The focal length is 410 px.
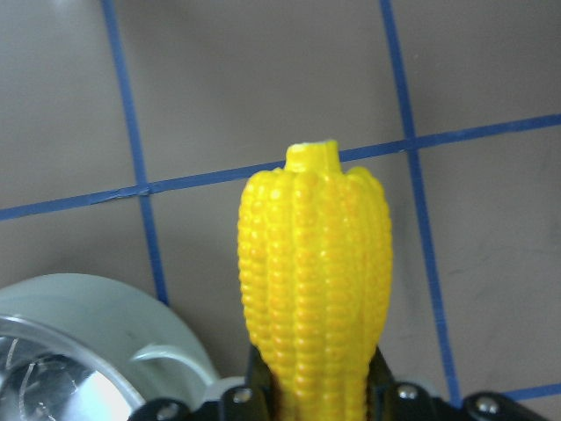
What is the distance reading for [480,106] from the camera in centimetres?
35.2

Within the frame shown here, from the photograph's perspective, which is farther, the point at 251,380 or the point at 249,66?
the point at 249,66

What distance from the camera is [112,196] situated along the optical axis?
36.6 centimetres

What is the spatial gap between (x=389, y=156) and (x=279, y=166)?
97mm

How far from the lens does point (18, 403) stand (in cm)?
33.7

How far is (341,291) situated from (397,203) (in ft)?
0.840

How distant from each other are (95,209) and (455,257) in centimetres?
32.3

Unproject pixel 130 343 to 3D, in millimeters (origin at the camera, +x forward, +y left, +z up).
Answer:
(259, 95, -84)

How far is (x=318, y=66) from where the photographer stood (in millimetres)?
356

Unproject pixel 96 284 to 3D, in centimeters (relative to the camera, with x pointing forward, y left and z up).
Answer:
(31.4, 14.2, -5.7)

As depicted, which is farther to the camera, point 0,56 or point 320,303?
point 0,56

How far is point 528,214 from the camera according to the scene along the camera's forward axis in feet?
1.164

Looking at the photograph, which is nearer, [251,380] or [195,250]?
[251,380]

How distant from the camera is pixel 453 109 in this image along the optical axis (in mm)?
353

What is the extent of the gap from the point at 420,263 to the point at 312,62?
20.0cm

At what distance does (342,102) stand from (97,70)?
0.219 metres

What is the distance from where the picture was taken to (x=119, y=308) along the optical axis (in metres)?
0.289

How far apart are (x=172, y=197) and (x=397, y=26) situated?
0.246 metres

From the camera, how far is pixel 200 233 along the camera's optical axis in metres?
0.365

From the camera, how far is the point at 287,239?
0.119 m

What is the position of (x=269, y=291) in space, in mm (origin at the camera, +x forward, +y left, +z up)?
(123, 3, -24)
